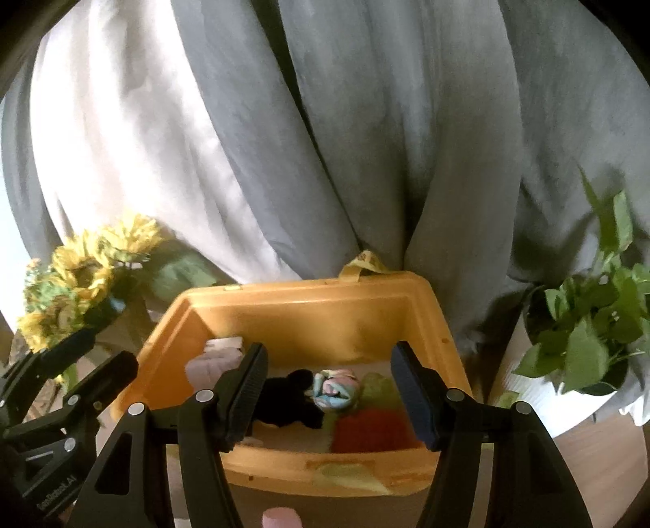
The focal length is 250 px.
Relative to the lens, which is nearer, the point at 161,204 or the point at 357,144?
the point at 357,144

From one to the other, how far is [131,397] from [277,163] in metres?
0.254

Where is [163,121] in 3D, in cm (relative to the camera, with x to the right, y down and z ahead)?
(-20.3, -19.6, 21.2)

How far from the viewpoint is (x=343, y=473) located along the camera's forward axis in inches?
3.92

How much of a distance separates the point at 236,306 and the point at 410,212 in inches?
8.67

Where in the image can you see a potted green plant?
(589, 324)

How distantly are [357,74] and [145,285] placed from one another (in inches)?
13.21

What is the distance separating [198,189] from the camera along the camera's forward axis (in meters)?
0.268

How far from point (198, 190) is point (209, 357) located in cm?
19.9

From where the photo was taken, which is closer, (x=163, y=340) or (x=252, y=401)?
(x=252, y=401)

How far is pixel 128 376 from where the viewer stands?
0.310 feet

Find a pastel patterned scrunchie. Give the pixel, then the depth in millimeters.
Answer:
(334,390), 220 millimeters

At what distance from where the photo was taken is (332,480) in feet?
0.327

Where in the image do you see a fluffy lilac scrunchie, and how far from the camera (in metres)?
(212, 361), 0.225 metres

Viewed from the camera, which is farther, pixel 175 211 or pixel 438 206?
pixel 175 211

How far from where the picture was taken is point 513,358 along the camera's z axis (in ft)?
0.555

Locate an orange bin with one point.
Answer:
(308, 317)

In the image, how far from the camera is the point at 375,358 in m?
0.307

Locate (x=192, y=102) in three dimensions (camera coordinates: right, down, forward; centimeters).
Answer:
(-18.2, -23.7, 23.4)

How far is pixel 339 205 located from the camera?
0.237 metres

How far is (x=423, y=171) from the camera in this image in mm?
233
